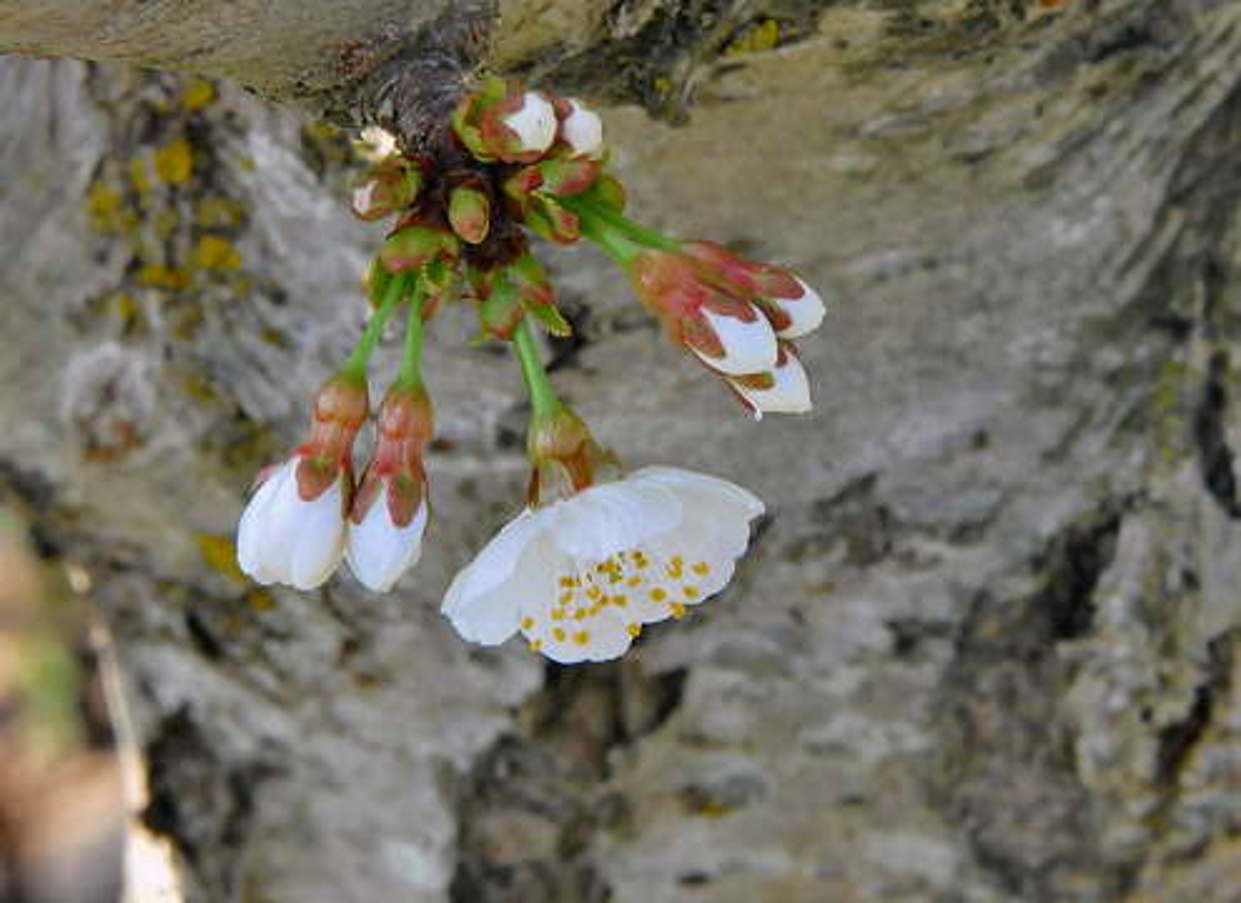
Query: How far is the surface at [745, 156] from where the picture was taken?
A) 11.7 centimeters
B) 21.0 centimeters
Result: B
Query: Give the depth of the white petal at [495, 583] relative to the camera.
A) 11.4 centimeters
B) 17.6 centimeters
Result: B
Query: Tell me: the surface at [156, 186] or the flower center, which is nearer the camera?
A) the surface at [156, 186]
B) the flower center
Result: B
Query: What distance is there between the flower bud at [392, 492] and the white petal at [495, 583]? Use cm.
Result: 1.2 centimeters
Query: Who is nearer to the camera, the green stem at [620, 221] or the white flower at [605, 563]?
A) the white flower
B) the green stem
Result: B
